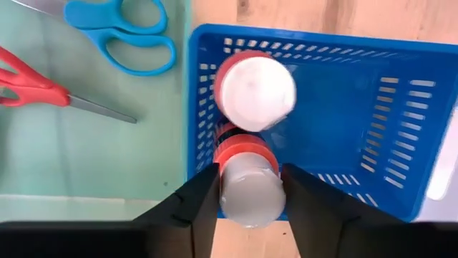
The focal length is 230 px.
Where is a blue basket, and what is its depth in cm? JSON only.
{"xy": [358, 135], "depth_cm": 19.3}
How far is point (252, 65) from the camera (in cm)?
8.0
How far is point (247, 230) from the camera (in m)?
0.218
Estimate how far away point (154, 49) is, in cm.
17.0
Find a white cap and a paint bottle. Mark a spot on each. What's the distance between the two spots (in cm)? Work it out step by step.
White cap: pixel (258, 86), depth ≈ 8.1 cm
Paint bottle: pixel (253, 197), depth ≈ 9.3 cm
Offset in the image plane ≈ 4.2 cm
Depth offset = 9.3 - 8.1 = 1.2 cm
Straight-line distance = sqrt(offset in the image plane^2 + depth offset^2) = sqrt(4.2^2 + 1.2^2) = 4.4 cm
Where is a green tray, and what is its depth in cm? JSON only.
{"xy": [76, 154], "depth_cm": 19.0}
